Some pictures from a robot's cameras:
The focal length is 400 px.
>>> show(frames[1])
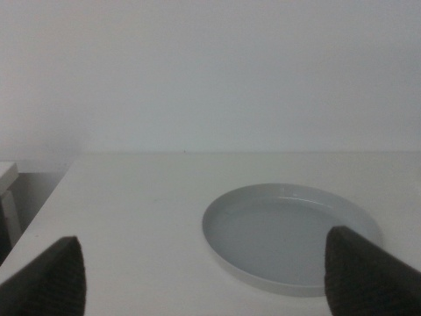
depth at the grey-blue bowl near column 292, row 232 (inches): 17.0
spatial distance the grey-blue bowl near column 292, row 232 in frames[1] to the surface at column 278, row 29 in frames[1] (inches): 11.4
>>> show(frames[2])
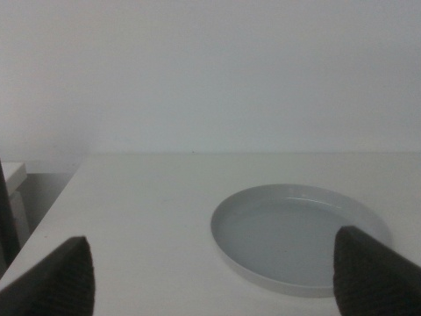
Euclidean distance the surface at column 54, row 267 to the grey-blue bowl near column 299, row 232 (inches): 14.4
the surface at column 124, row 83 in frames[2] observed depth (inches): 23.6
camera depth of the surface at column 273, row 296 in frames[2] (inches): 13.5
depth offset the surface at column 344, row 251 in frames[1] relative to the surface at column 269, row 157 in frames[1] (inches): -20.4
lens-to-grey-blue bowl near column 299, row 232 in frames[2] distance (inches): 16.9
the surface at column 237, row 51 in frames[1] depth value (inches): 22.6
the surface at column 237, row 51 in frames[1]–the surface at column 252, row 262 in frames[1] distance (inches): 12.5
